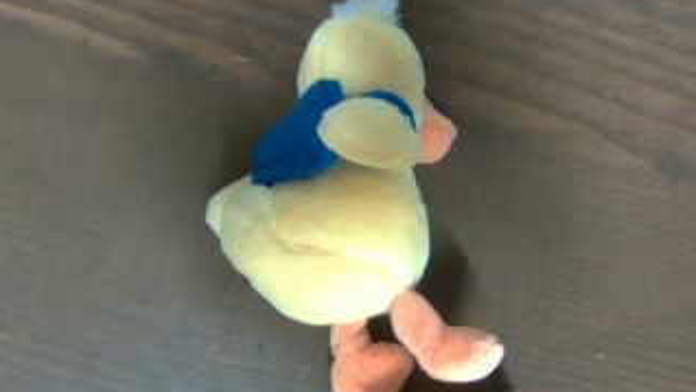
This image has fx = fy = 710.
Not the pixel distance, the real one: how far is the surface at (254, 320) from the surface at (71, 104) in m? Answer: 0.118 metres.
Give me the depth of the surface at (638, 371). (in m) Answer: 0.293 metres.
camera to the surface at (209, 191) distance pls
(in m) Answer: 0.290 metres.
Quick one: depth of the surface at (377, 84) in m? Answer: 0.248 metres.
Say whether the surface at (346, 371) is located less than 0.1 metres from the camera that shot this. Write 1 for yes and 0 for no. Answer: 0
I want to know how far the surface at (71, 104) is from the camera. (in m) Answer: 0.291 metres.
